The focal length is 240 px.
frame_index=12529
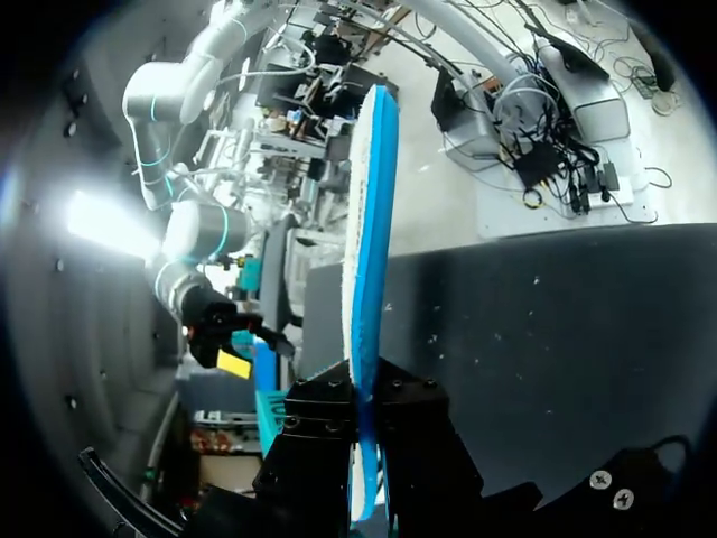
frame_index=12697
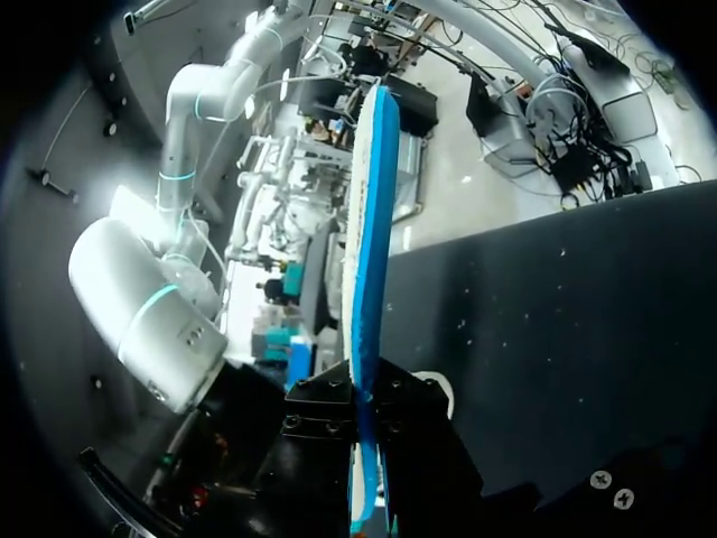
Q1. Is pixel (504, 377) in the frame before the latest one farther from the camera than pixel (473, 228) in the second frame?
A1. no

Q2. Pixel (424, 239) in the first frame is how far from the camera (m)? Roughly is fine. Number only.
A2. 1.4

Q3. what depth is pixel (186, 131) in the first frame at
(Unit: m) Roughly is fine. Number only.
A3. 2.9

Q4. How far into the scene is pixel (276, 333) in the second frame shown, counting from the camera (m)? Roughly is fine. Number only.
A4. 1.9

